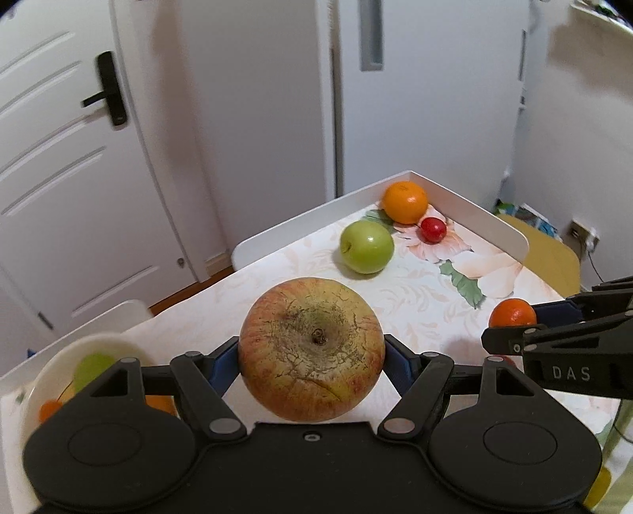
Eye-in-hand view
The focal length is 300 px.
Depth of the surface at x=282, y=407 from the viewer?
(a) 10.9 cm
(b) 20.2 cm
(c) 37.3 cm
a
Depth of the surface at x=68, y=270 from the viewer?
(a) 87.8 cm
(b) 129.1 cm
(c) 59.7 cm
a
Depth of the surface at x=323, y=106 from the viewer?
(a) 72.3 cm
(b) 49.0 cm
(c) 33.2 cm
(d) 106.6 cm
c
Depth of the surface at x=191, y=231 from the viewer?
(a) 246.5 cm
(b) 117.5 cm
b
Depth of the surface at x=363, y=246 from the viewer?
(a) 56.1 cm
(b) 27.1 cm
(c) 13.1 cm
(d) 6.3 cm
b
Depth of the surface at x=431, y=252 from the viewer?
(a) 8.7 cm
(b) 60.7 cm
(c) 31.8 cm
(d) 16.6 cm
c
